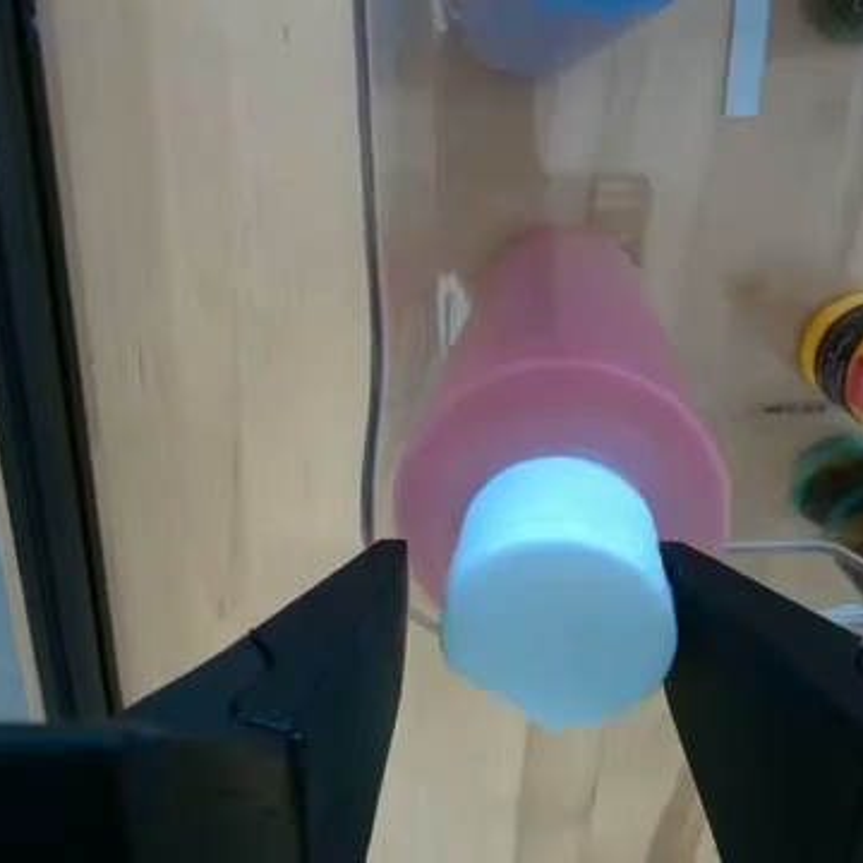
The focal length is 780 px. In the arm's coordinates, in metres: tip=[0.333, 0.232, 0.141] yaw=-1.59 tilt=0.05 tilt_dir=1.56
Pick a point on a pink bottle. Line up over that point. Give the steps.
Pink bottle: pixel (562, 471)
Going straight down, the gripper lands at: (527, 574)
Gap right in the image ≈ 0.004 m
Gap up in the image ≈ 0.017 m
Image right, in the arm's axes = (cos(yaw), sin(yaw)) = (cos(-1.59), sin(-1.59)) = (-0.019, -1.000)
Image up, in the arm's axes = (-sin(yaw), cos(yaw)) = (1.000, -0.019)
Move = gap right × image right + gap up × image up = 0.004 × (-0.019, -1.000) + 0.017 × (1.000, -0.019) = (0.017, -0.004) m
New position = tip + move = (0.333, 0.232) + (0.017, -0.004) = (0.350, 0.228) m
Distance to move = √(0.017² + (-0.004)²) = 0.017 m
Lined up before the move (within 0.02 m)? 0.017 < 0.02, so yes
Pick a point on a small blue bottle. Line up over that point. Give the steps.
Small blue bottle: pixel (530, 44)
Going straight down, the gripper lands at: (527, 574)
Gap right in the image ≈ 0.003 m
Gap up in the image ≈ 0.085 m
Image right, in the arm's axes = (cos(yaw), sin(yaw)) = (cos(-1.59), sin(-1.59)) = (-0.019, -1.000)
Image up, in the arm's axes = (-sin(yaw), cos(yaw)) = (1.000, -0.019)
Move = gap right × image right + gap up × image up = 0.003 × (-0.019, -1.000) + 0.085 × (1.000, -0.019) = (0.085, -0.005) m
New position = tip + move = (0.333, 0.232) + (0.085, -0.005) = (0.418, 0.227) m
Distance to move = √(0.085² + (-0.005)²) = 0.085 m
Lined up before the move (within 0.02 m)? 0.085 ≥ 0.02, so no
